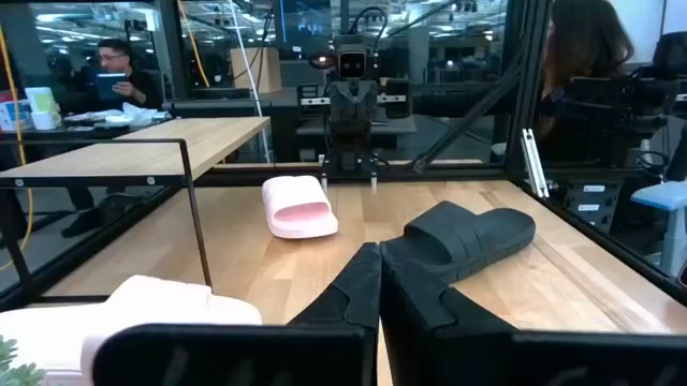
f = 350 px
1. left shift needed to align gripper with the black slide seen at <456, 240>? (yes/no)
No.
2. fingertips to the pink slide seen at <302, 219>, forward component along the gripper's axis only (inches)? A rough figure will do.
15 inches.
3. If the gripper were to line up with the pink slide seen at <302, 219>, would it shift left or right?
Left.
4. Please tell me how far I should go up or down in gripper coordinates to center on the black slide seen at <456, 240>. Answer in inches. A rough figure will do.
Down: 5 inches.
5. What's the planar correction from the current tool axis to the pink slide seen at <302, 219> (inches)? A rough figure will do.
Left: 3 inches and down: 6 inches.
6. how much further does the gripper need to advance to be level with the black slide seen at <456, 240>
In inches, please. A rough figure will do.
10 inches.
